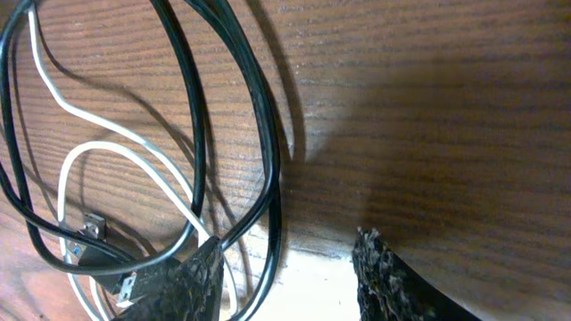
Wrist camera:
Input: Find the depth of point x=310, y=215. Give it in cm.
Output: It's roughly 10.3 cm from the lens.
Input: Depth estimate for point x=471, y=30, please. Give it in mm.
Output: 76 mm from the camera.
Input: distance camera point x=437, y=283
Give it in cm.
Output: Roughly 8.9 cm from the viewpoint.
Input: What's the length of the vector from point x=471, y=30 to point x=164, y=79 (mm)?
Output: They're about 110 mm apart.
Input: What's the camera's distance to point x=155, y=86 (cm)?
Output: About 12.5 cm.
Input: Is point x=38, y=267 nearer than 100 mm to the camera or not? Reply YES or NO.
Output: NO
